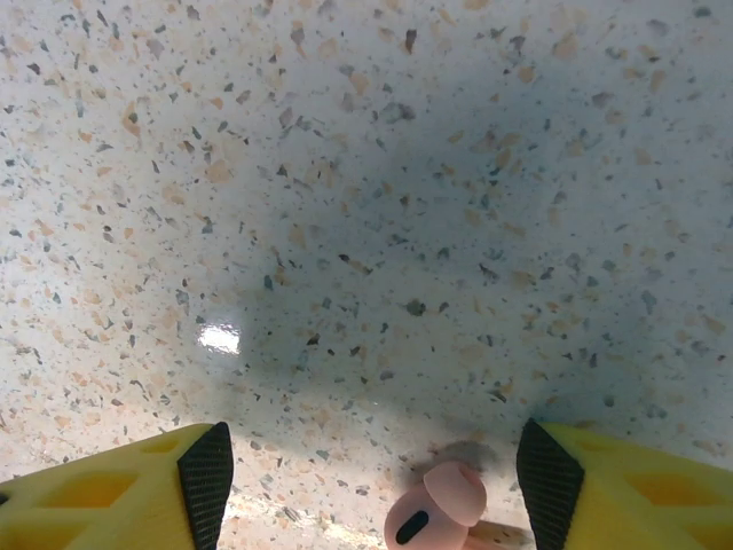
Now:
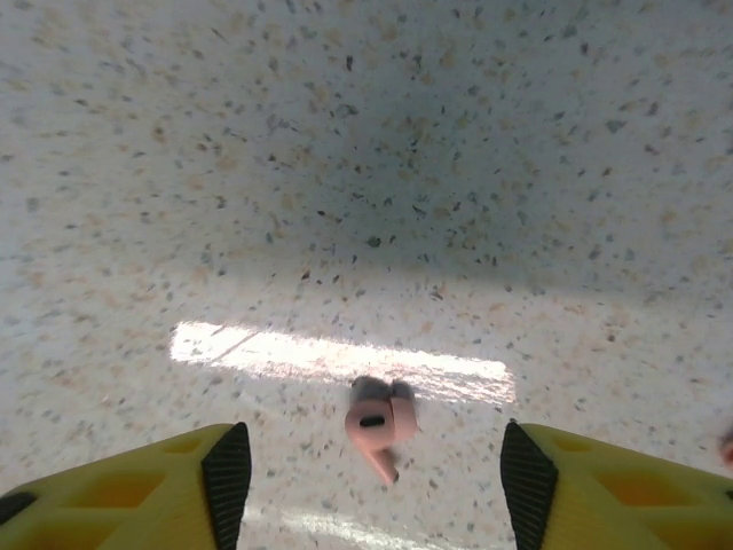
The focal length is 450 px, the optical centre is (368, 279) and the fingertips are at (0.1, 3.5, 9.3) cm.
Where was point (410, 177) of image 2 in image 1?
[482, 221]
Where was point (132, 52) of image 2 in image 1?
[104, 2]
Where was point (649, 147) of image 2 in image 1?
out of view
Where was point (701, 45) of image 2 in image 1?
out of view
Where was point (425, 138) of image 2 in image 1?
[513, 165]
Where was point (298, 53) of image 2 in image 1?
[335, 20]
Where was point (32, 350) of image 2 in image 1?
out of view
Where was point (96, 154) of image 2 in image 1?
[51, 141]
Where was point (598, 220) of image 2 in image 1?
out of view
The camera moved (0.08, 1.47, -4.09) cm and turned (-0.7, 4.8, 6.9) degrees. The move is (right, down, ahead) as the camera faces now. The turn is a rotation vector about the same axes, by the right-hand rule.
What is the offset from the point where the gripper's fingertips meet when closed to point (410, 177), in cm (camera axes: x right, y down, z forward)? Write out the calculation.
In image 1: (482, 221)
Lens distortion: small
With the camera's turn undone = (482, 221) rotated by (0.7, -4.8, -6.9) degrees = (435, 206)
Parallax in y = 206 - 177 = 29 px
Pixels from centre = 206 - 279 = -73 px
Depth = (focal length * move down - pixels from centre * move ahead) / parallax = (450 * 1.47 - (-73) * (-4.09)) / 29 = (661.5 - 298.57) / 29 = 362.93 / 29 = 12.5 cm
Right of the camera = (x - centre x) * depth / focal length = (410 - 368) * 12.5 / 450 = 1.2 cm
Down from the camera = (y - centre y) * depth / focal length = (177 - 279) * 12.5 / 450 = -2.8 cm
Offset = (right, down, depth) - fingertips = (1.2, -2.8, 12.5) - (0.1, 3.5, 9.3) = (1.1, -6.3, 3.2) cm
Is that point where the fingertips would close? no
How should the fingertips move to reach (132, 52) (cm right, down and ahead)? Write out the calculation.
In image 1: (104, 2)
Lens distortion: small
With the camera's turn undone = (104, 2) rotated by (0.7, -4.8, -6.9) degrees = (14, 16)
Parallax in x = 14 - 132 = -118 px
Pixels from centre = 14 - 368 = -354 px
Depth = (focal length * move right - pixels from centre * move ahead) / parallax = (450 * 0.08 - (-354) * (-4.09)) / (-118) = (36 - 1447.86) / (-118) = -1411.86 / (-118) = 12.0 cm
Right of the camera = (x - centre x) * depth / focal length = (132 - 368) * 12.0 / 450 = -6.3 cm
Down from the camera = (y - centre y) * depth / focal length = (52 - 279) * 12.0 / 450 = -6.1 cm
Offset = (right, down, depth) - fingertips = (-6.3, -6.1, 12.0) - (0.1, 3.5, 9.3) = (-6.4, -9.6, 2.7) cm
Is that point where the fingertips would close? no
